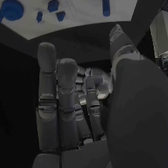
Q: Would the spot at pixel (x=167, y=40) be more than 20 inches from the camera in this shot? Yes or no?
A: Yes.
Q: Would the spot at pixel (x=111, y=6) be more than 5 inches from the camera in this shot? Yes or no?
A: Yes.
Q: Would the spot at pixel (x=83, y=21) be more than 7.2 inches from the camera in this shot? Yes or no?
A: Yes.
